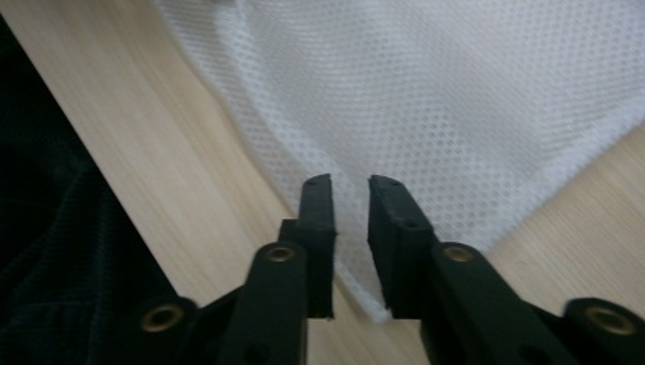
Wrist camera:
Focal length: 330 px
Is it more than 0.1 m from the camera to point x=443, y=169? Return a boolean.
true
Compute the depth of point x=244, y=148 in camera coordinates. In metres, please.
0.160 m
Compute the depth of point x=405, y=25 in camera coordinates. In metres, please.
0.168 m
How far back from the lens is point x=90, y=227 in metres?
0.179 m
is the camera less than 0.14 m away from point x=46, y=69
Return a boolean.
false
